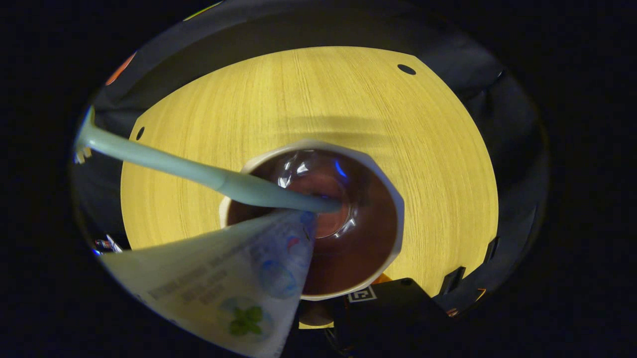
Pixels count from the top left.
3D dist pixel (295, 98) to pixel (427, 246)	45.4 centimetres
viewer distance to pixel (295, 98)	27.9 centimetres
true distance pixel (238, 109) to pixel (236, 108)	0.5 centimetres
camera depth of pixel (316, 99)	27.4 centimetres
